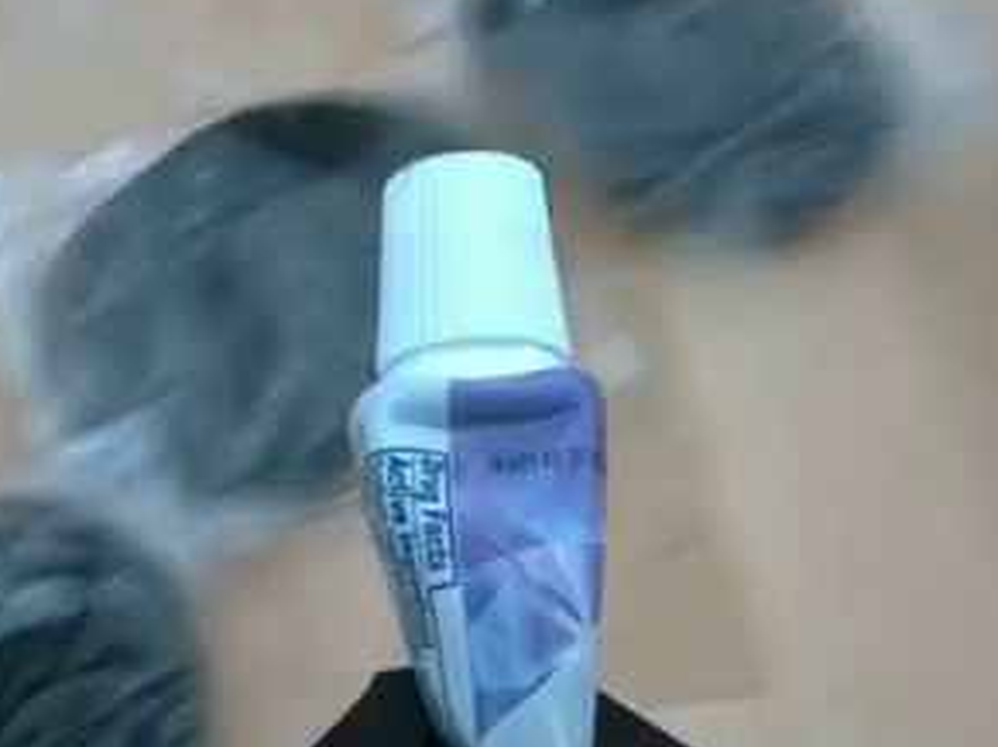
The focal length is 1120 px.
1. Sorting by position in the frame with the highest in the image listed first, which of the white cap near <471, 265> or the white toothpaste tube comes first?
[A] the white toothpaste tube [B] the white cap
B
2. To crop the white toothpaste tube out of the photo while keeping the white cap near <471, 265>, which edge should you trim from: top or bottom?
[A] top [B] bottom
B
